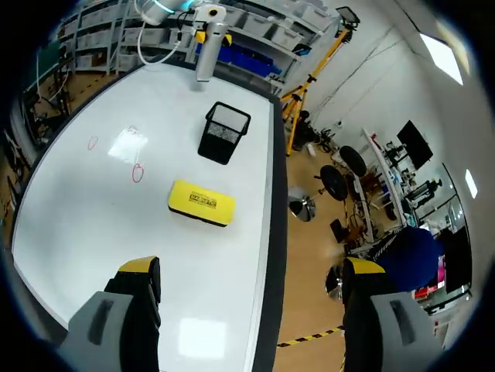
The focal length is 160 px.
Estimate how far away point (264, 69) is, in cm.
140.8
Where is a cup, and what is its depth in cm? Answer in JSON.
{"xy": [224, 131], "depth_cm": 27.2}
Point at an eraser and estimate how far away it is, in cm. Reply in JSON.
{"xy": [200, 204], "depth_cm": 25.5}
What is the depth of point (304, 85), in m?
1.42
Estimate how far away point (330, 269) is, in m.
1.32
